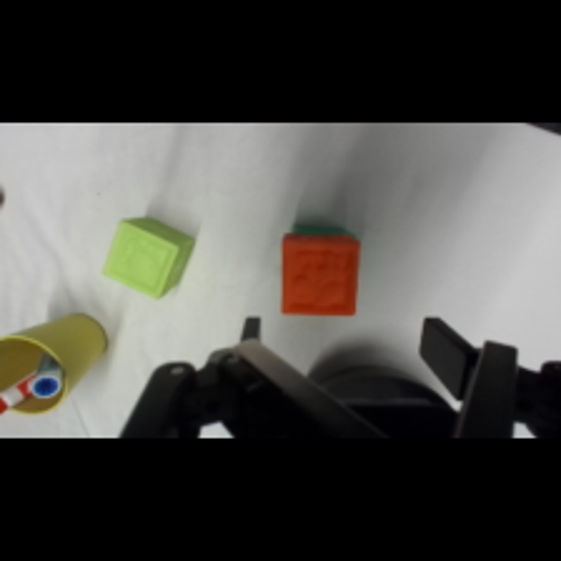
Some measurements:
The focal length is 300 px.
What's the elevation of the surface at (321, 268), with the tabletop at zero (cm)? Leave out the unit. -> 9.9
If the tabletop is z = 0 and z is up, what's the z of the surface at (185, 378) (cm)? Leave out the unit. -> 22.8
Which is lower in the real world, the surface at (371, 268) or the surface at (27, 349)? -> surface at (371, 268)
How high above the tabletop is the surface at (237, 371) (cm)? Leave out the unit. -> 22.3
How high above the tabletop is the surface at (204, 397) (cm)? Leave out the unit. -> 22.8
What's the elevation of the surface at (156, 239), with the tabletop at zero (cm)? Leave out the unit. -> 4.9
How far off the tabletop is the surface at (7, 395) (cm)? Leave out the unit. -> 8.3
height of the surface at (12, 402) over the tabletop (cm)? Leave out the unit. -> 8.4
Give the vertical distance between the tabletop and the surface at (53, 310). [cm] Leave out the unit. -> 0.0
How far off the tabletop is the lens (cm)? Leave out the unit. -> 31.3
